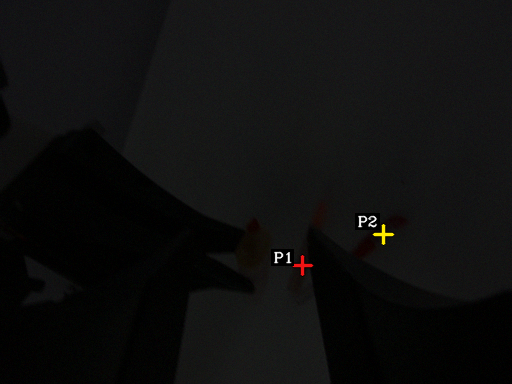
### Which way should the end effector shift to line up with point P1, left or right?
right

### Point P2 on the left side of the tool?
nope

